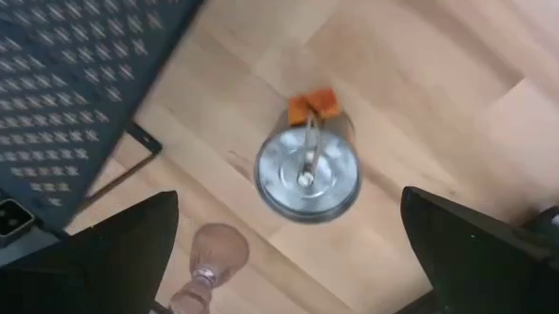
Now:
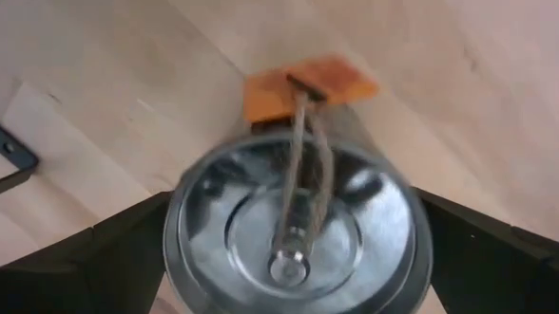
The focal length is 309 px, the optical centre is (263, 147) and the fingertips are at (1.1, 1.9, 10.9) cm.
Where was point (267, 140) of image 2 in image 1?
[297, 131]
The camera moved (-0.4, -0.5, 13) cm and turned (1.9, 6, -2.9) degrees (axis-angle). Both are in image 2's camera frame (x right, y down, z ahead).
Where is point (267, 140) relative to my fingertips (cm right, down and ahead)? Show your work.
In image 1: (297, 131)
Lens distortion: small
Corrected for the turn = (297, 131) rotated by (-1.9, -6, 2.9) degrees = (265, 142)
Disparity in x = 265 − 267 = -2 px, too small to triangulate
Depth ≈ 9.1 cm
Right of the camera = (x − centre x) × depth ÷ focal length = (267 − 263) × 9.1 ÷ 309 = 0.1 cm
Down from the camera = (y − centre y) × depth ÷ focal length = (140 − 147) × 9.1 ÷ 309 = -0.2 cm
Offset = (right, down, depth) − fingertips = (0.1, -0.2, 9.1) − (1.1, 1.9, 10.9) = (-1.0, -2.1, -1.8) cm
If I closed now, would that point be between the fingertips? no
